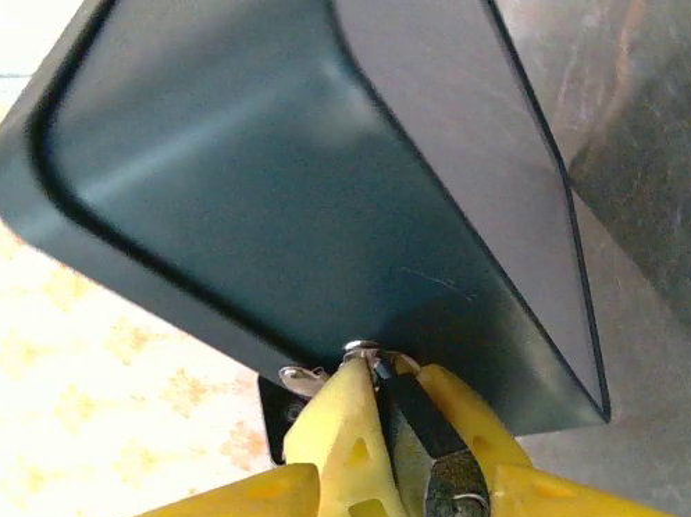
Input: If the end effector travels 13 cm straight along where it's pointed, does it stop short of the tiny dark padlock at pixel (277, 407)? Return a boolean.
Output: false
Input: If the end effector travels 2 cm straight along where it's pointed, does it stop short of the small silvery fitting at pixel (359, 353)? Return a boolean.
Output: true
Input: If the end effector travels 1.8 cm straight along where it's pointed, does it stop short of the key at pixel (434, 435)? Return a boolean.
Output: false
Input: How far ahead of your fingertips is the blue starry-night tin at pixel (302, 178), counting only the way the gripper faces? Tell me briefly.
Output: It's 1.5 cm.
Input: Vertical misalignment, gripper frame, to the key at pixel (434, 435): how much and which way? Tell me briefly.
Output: The key at pixel (434, 435) is 0.5 cm up.
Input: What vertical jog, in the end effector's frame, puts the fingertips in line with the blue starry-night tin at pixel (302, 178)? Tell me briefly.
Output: It's 5.0 cm up.
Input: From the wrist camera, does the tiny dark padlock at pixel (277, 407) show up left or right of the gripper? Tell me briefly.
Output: That's left.
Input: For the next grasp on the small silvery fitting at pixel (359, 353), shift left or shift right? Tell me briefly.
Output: I'm going with left.
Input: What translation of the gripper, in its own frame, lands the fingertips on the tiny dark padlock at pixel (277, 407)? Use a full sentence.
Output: It's 4.6 cm left, 5.3 cm down and 8.8 cm forward in the gripper's frame.
